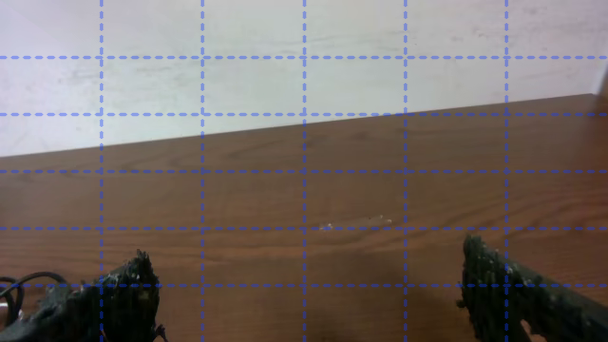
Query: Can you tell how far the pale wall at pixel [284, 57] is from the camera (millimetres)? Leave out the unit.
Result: 549
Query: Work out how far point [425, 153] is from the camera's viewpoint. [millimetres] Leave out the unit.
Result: 466
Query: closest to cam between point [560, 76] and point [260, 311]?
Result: point [260, 311]
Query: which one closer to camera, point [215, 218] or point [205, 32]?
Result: point [215, 218]
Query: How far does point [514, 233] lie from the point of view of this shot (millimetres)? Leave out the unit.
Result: 312
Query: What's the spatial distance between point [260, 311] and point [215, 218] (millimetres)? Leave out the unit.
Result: 153
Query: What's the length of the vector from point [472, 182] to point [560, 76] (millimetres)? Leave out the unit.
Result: 379
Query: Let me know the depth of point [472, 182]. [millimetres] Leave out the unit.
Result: 391
